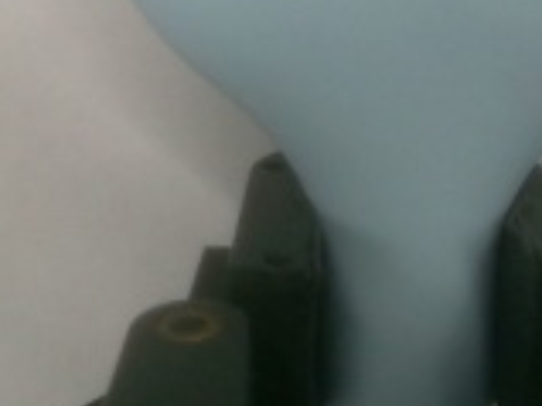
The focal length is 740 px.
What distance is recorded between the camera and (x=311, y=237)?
0.261ft

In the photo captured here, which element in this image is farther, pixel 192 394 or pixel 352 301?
pixel 352 301

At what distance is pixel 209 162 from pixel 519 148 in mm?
66

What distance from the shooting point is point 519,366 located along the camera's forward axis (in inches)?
3.00

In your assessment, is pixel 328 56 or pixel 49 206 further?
pixel 49 206

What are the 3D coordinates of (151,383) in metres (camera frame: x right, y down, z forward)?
(-0.010, 0.015, 0.063)

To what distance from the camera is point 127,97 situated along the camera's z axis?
135 mm

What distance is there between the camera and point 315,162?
3.21 inches

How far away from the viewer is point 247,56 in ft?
0.257

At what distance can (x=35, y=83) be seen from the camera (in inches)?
5.40

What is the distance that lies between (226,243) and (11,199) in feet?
0.132

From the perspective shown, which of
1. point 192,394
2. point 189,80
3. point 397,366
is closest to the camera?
point 192,394

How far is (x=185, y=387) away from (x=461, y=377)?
0.036 metres

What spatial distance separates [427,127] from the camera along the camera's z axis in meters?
0.077

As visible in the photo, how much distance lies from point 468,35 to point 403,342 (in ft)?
0.112

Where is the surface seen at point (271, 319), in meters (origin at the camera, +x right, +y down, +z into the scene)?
(0.000, 0.011, 0.074)

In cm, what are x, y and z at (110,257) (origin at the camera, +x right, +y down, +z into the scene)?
(-2.8, 1.0, 13.6)

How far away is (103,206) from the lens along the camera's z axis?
13.6cm

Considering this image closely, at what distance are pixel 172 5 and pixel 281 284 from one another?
0.102 ft

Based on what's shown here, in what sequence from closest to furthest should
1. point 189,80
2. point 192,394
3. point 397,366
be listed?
point 192,394 < point 397,366 < point 189,80

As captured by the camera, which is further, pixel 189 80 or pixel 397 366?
pixel 189 80

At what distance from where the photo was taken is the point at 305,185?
0.084m
